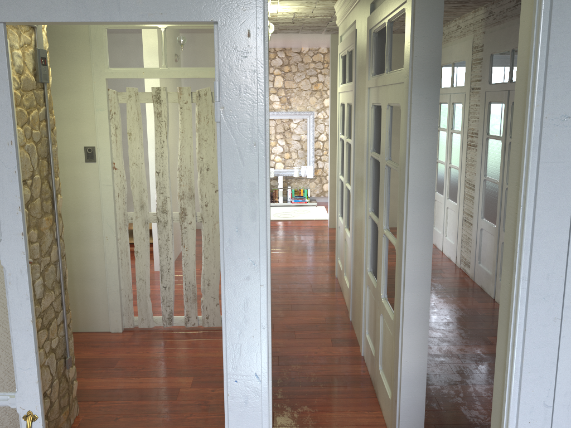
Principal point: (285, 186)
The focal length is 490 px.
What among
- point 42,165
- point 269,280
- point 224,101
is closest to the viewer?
point 224,101

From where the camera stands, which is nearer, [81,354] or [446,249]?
[81,354]

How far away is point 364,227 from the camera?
12.3 feet

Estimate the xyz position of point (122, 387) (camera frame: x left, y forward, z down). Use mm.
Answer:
(1153, 3491, 1424)

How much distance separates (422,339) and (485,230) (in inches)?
117

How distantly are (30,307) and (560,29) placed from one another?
154 cm

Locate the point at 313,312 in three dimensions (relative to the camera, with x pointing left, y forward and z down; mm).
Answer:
(-269, 4724, 1206)

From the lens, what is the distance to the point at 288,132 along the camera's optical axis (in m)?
9.64

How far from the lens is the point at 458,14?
5735mm

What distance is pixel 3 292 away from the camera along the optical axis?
133cm

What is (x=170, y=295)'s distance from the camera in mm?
4331

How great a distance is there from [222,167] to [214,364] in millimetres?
2933

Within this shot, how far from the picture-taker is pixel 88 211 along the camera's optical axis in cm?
416

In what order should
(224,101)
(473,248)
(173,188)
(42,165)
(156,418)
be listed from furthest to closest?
(173,188) → (473,248) → (156,418) → (42,165) → (224,101)

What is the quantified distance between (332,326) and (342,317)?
224mm

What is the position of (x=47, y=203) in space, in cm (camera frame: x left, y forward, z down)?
(134, 277, 9)

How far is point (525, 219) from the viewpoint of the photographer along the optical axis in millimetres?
1307

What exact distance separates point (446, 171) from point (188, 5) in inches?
225

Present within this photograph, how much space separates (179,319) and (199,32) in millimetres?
4503

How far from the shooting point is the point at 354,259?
432 centimetres

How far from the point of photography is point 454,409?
3.22 meters

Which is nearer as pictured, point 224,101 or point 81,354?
point 224,101

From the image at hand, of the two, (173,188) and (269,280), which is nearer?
(269,280)
